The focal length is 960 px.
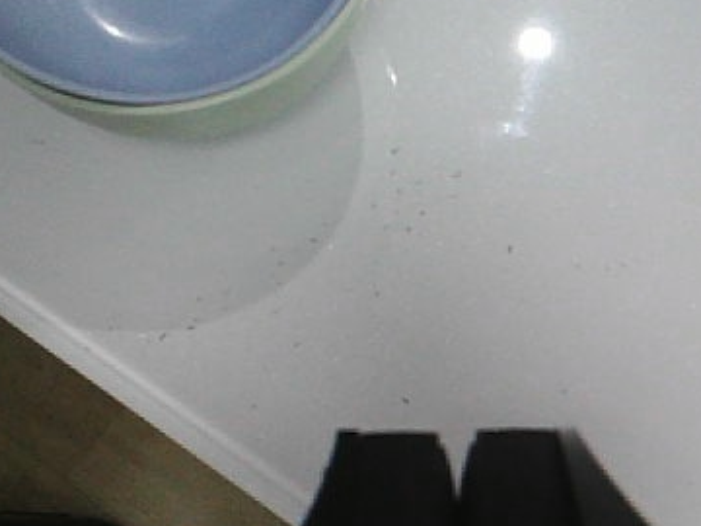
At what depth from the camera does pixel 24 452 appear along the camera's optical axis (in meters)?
1.07

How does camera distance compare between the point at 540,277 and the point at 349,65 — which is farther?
the point at 349,65

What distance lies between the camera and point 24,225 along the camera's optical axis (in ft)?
1.09

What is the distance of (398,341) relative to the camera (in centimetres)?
30.8

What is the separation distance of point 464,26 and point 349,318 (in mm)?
118

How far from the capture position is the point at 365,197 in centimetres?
32.6

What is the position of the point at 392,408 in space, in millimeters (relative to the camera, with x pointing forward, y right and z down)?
(301, 13, 45)

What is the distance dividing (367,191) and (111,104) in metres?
0.09

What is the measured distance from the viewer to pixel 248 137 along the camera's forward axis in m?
0.34

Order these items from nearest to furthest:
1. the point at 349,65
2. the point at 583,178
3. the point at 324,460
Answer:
the point at 324,460
the point at 583,178
the point at 349,65

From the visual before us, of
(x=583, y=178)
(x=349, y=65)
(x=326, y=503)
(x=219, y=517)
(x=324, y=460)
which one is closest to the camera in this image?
(x=326, y=503)

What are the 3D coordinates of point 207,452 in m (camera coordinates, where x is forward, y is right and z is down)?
(0.302, -0.043, 0.058)

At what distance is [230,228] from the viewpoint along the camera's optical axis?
32.6 cm

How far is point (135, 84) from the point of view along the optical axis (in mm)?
319

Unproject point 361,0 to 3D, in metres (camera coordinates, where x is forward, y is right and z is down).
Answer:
(0.294, 0.003, -0.080)

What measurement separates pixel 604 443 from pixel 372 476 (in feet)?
0.68

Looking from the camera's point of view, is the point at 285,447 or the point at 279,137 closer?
the point at 285,447

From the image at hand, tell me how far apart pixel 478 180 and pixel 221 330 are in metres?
0.10

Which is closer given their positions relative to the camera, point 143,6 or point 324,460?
point 324,460

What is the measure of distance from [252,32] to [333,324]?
102 mm

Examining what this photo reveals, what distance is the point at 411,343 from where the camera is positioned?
1.010ft

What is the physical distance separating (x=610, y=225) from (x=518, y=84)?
61 millimetres

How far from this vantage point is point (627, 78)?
33.5 centimetres
